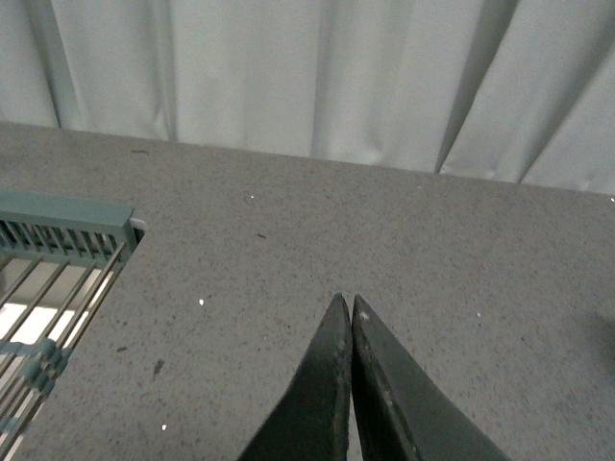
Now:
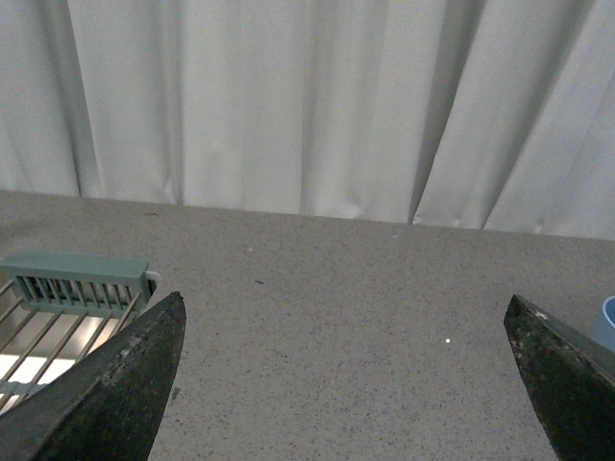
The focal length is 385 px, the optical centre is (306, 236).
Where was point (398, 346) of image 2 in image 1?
[420, 318]
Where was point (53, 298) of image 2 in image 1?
[28, 244]
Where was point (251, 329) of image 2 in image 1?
[249, 292]
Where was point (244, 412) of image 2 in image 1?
[238, 392]
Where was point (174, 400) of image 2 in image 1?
[157, 375]
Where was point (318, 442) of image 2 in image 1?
hidden
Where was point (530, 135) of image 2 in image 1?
[600, 69]
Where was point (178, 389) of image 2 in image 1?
[161, 362]
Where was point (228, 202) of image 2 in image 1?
[228, 140]
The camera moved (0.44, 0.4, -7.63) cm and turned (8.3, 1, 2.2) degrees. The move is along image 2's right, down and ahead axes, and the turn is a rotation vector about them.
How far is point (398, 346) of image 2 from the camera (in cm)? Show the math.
Same point in image 1: (420, 318)
Lens distortion: small
Without the rotation = (420, 318) rotated by (-8.3, -1, -2.2) degrees = (422, 373)
Parallax in y = 373 - 346 = 27 px
Pixels from centre = 373 - 236 = 137 px
Depth = (focal length · move down - pixels from centre · move ahead) / parallax = (385 · 0.4 - 137 · (-7.63)) / 27 = (154 - (-1045.31)) / 27 = 1199.31 / 27 = 44.4 cm
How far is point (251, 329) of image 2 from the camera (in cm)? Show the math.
Same point in image 1: (249, 292)
Lens distortion: small
Without the rotation = (249, 292) rotated by (-8.3, -1, -2.2) degrees = (243, 353)
Parallax in y = 353 - 329 = 24 px
Pixels from centre = 353 - 236 = 117 px
Depth = (focal length · move down - pixels from centre · move ahead) / parallax = (385 · 0.4 - 117 · (-7.63)) / 24 = (154 - (-892.71)) / 24 = 1046.71 / 24 = 43.6 cm
